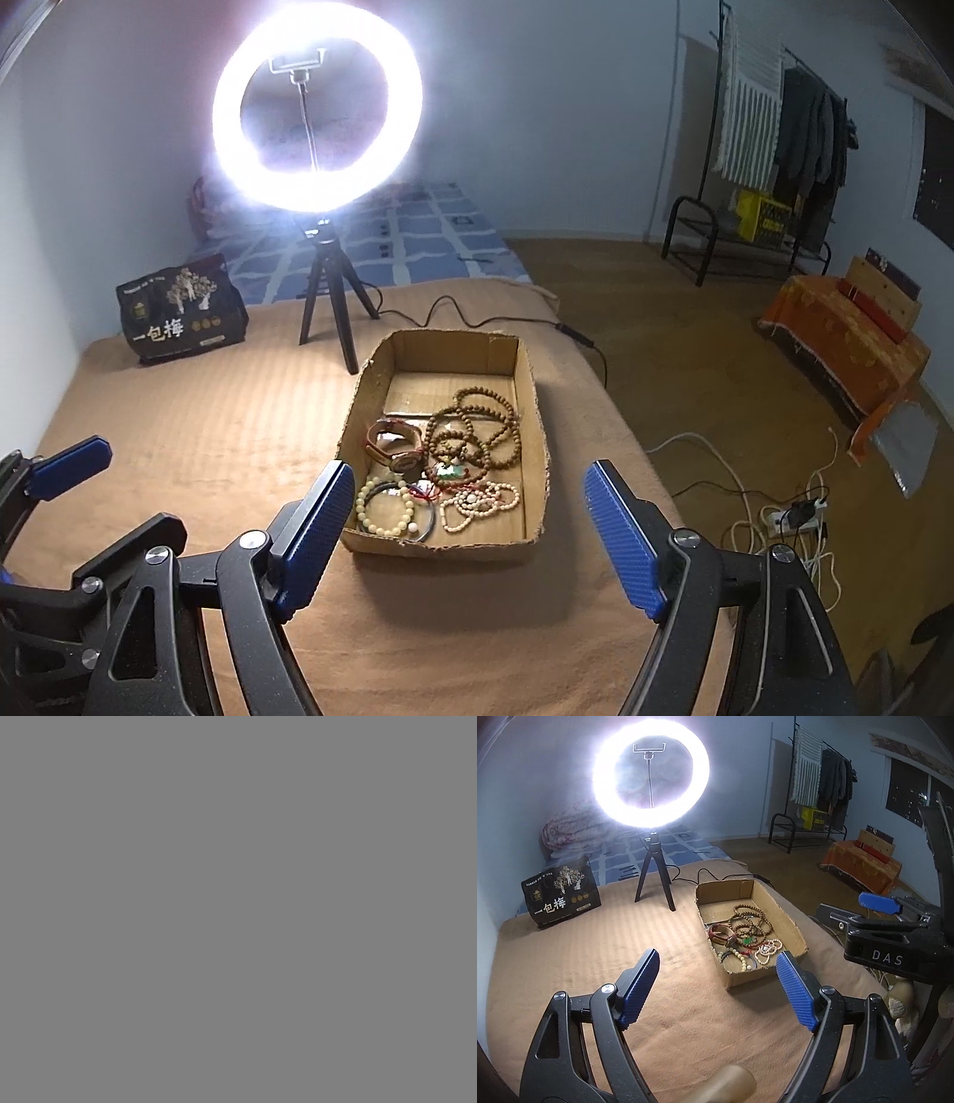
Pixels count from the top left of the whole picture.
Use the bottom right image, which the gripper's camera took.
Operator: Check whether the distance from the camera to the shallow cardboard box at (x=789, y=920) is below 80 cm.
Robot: Yes
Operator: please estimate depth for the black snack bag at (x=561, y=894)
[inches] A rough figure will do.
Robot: 15 in
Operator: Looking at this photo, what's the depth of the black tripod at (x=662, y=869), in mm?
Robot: 443 mm
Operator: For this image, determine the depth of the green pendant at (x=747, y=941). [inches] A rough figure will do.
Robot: 15 in
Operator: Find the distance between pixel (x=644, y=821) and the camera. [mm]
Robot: 368 mm
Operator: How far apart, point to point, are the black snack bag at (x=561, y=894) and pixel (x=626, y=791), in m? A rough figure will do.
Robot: 0.32 m
